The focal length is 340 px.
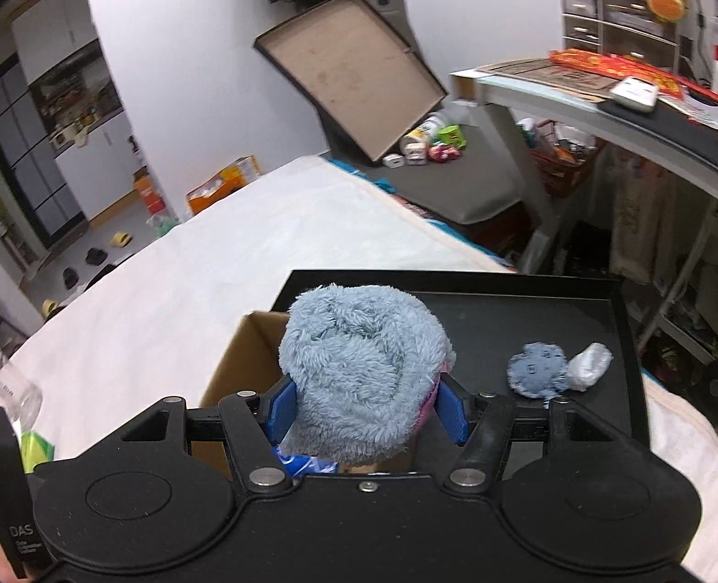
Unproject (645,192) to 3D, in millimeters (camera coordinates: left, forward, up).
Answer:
(-500, 422, 176)

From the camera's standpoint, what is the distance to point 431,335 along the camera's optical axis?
0.426 ft

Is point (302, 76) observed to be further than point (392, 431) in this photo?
Yes

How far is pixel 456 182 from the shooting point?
64.7 cm

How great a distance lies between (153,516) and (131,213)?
2.666 m

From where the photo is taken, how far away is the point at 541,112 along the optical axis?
11.35 inches

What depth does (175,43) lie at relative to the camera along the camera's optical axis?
105.5 cm

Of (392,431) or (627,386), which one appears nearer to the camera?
(392,431)

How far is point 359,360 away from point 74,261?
8.837 ft

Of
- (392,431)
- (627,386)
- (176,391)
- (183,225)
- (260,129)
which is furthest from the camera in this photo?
(260,129)

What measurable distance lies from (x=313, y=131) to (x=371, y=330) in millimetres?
1788

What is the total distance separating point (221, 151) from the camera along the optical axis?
145.9 centimetres

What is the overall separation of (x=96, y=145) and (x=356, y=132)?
244.1cm

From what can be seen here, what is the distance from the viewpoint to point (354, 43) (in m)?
0.708

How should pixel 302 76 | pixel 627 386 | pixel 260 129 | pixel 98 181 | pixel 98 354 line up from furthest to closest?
pixel 98 181, pixel 260 129, pixel 302 76, pixel 98 354, pixel 627 386

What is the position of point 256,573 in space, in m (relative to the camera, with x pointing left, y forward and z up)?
(0.015, 0.034, -0.039)

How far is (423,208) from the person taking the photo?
1.942ft

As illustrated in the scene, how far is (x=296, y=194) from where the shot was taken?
66.5cm

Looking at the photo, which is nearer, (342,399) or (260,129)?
(342,399)

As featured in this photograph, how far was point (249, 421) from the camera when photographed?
8.0 cm

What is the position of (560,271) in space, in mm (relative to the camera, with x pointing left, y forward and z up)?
(-479, 710, 49)

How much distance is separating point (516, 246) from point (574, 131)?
12.75 inches

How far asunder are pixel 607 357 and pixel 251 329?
34.1 centimetres
